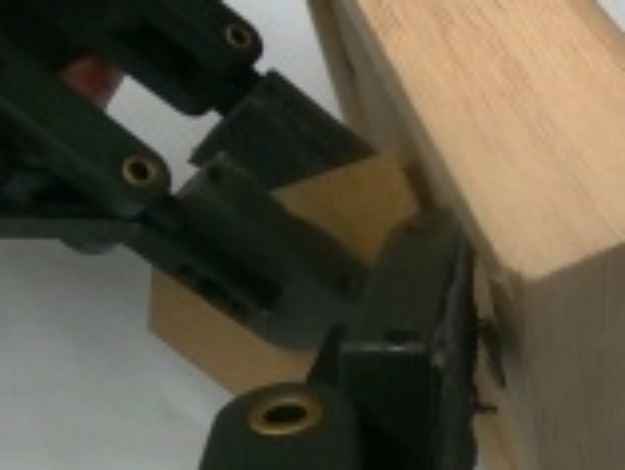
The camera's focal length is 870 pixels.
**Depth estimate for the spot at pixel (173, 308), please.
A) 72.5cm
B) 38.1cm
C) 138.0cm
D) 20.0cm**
D

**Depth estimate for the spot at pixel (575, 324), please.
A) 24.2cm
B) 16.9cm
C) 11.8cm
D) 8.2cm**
D

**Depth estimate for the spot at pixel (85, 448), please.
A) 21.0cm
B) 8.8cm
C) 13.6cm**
A

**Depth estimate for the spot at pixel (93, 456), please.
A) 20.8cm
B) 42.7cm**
A

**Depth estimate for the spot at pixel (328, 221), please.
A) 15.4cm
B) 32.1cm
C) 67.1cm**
A

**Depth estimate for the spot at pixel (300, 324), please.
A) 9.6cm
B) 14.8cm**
B

